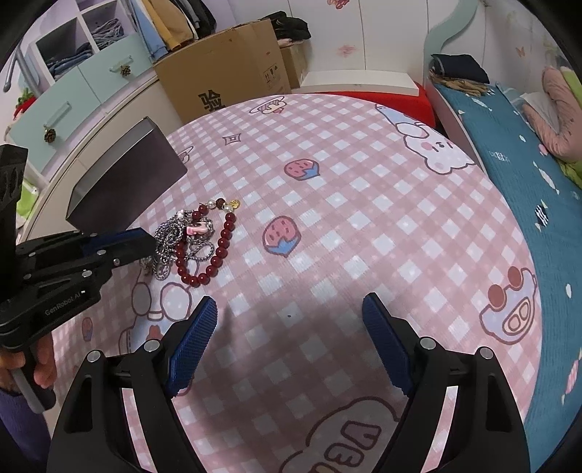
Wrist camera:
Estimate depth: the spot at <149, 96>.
About 66.8 cm
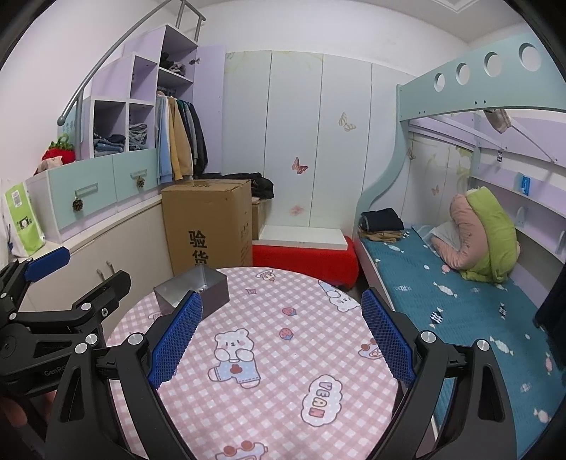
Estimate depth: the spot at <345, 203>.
About 172.0 cm
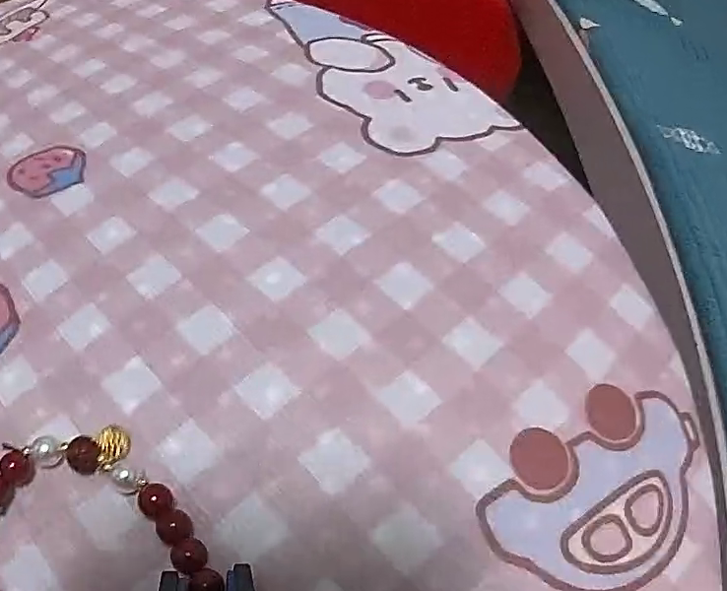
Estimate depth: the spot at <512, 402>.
About 14.8 cm
